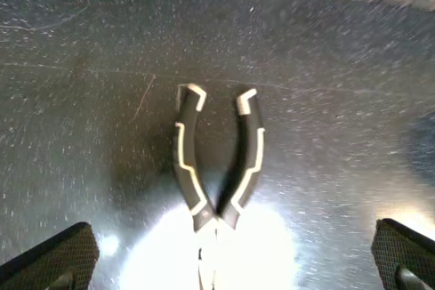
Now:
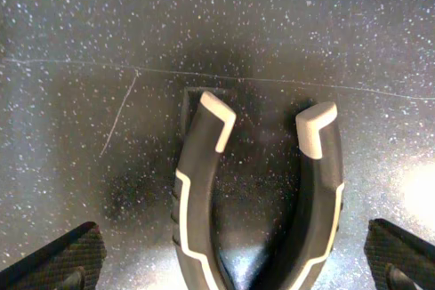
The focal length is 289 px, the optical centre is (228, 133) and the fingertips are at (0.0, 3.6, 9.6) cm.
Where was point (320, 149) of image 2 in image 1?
[248, 109]
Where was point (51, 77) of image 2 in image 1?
[108, 79]
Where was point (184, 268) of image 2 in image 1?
[180, 176]
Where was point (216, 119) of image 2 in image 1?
[196, 94]
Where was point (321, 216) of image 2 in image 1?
[252, 144]
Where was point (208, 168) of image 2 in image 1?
[192, 119]
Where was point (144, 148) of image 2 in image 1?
[157, 116]
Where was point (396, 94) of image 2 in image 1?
[287, 88]
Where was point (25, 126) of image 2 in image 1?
[91, 105]
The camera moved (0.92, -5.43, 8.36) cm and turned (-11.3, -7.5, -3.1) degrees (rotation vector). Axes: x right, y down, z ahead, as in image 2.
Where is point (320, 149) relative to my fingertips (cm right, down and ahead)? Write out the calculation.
Same point in image 1: (248, 109)
Lens distortion: small
With the camera's turn undone = (248, 109) rotated by (11.3, 7.5, 3.1) degrees = (291, 51)
Shift in y = 51 - 149 = -98 px
Pixels from centre = 51 - 133 = -82 px
Depth = (focal length · move down - pixels from centre · move ahead) / shift = (289 · (-5.43) - (-82) · 8.36) / (-98) = (-1569.27 - (-685.52)) / (-98) = -883.75 / (-98) = 9.0 cm
Right of the camera = (x - centre x) · depth / focal length = (320 - 228) · 9.0 / 289 = 2.9 cm
Down from the camera = (y - centre y) · depth / focal length = (149 - 133) · 9.0 / 289 = 0.5 cm
From the fingertips = (right, down, depth) - fingertips = (2.9, 0.5, 9.0) - (0.0, 3.6, 9.6) = (2.9, -3.1, -0.6) cm
Is that point where the fingertips would close? no
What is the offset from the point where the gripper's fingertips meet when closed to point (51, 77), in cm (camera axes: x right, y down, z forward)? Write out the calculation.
Same point in image 1: (108, 79)
Lens distortion: small
With the camera's turn undone = (108, 79) rotated by (11.3, 7.5, 3.1) degrees = (149, 15)
Shift in x = 149 - 51 = 98 px
Pixels from centre = 149 - 228 = -79 px
Depth = (focal length · move right - pixels from centre · move ahead) / shift = (289 · 0.92 - (-79) · 8.36) / 98 = (265.88 - (-660.44)) / 98 = 926.32 / 98 = 9.5 cm
Right of the camera = (x - centre x) · depth / focal length = (51 - 228) · 9.5 / 289 = -5.8 cm
Down from the camera = (y - centre y) · depth / focal length = (77 - 133) · 9.5 / 289 = -1.8 cm
From the fingertips = (right, down, depth) - fingertips = (-5.8, -1.8, 9.5) - (0.0, 3.6, 9.6) = (-5.8, -5.4, -0.1) cm
Is that point where the fingertips would close? no
